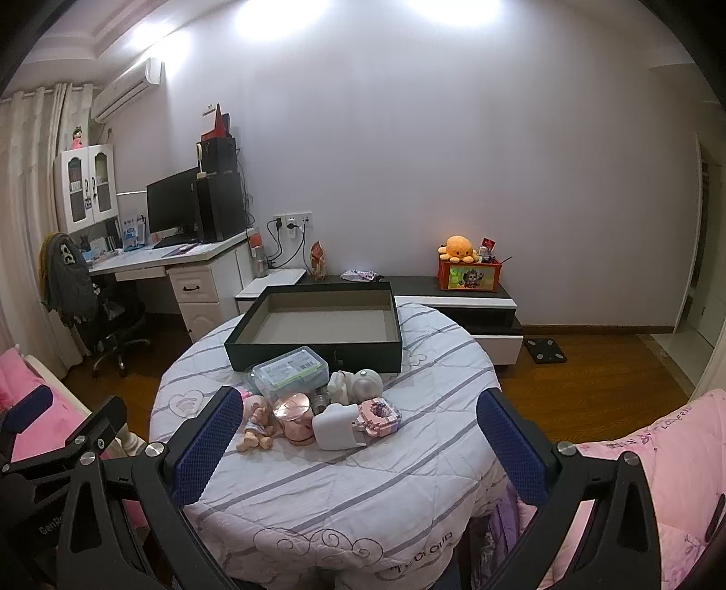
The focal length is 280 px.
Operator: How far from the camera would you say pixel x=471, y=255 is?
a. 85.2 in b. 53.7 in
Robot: b
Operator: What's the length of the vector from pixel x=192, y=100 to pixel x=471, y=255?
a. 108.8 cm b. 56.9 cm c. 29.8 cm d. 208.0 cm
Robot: d
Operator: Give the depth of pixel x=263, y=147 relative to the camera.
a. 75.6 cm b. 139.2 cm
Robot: b
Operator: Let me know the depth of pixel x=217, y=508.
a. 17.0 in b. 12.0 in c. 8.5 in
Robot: c
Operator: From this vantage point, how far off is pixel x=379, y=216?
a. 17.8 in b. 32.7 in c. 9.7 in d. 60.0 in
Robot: d
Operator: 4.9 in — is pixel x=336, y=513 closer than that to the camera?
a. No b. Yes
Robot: a
